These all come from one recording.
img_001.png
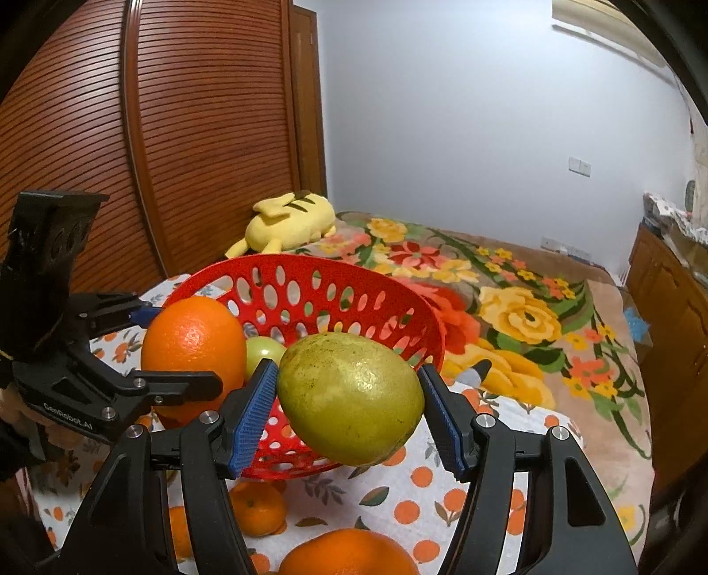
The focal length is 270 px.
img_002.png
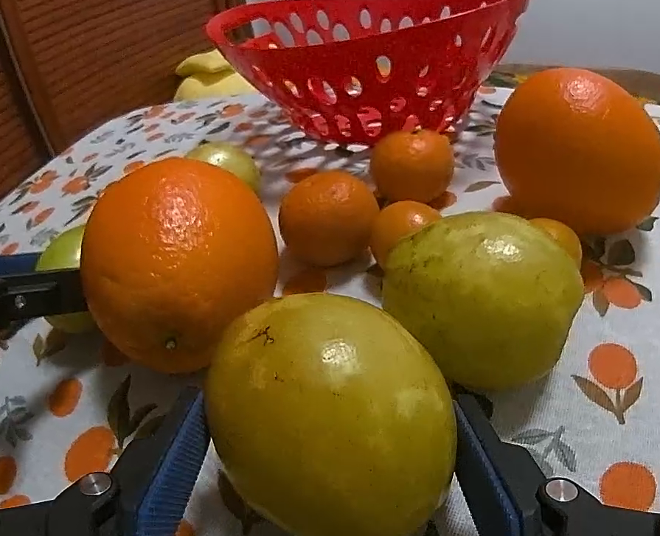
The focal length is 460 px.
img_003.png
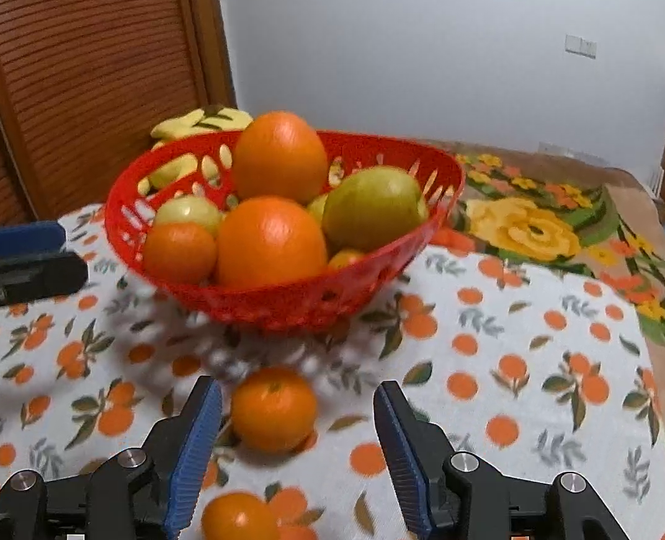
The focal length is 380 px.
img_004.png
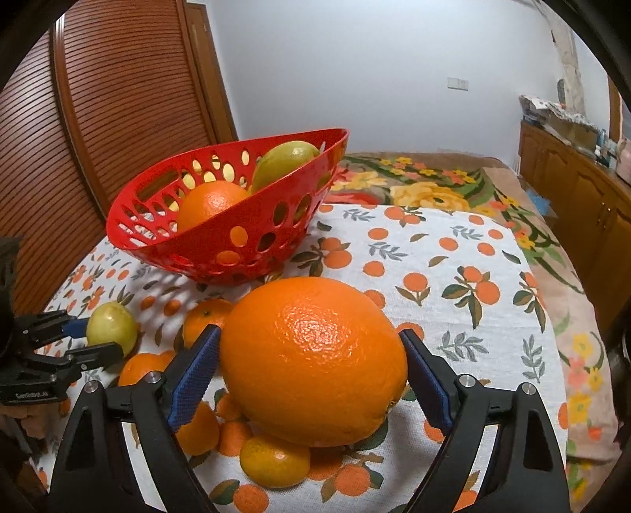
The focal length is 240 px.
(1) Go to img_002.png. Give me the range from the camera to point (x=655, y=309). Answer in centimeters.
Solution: 15.6 cm
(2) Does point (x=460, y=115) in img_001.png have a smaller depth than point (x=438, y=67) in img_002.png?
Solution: Nope
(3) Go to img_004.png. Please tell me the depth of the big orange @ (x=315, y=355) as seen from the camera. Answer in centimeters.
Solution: 7.4 cm
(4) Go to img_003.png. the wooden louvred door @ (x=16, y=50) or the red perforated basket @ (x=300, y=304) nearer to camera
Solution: The red perforated basket
